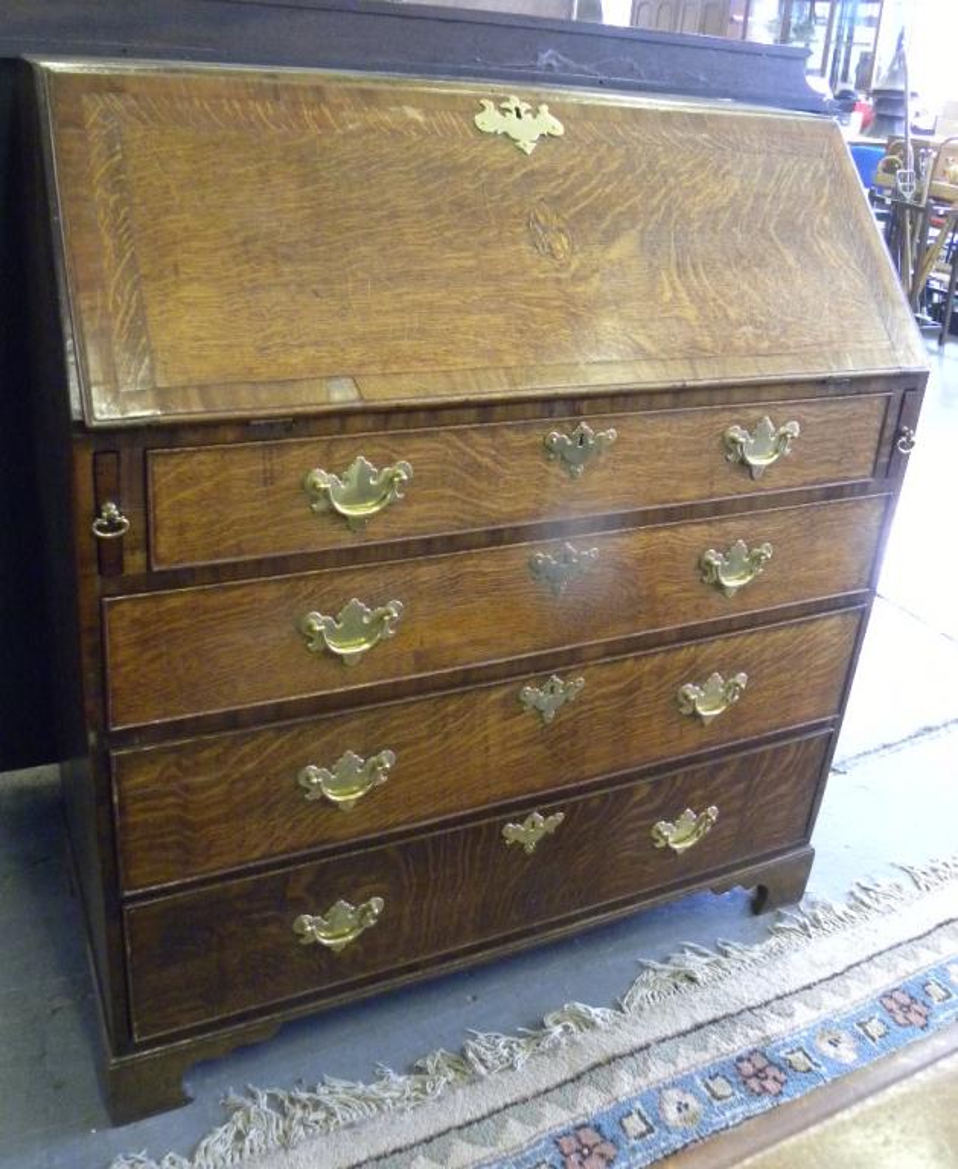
Next: overall length of the slant front desk lid seen at x=448, y=245. Round it. Spell it out.
Answer:
three feet
Between the two, the drawer front seen at x=459, y=612 and the brass drawer handle seen at x=357, y=490, which is the larger?
Answer:
the drawer front
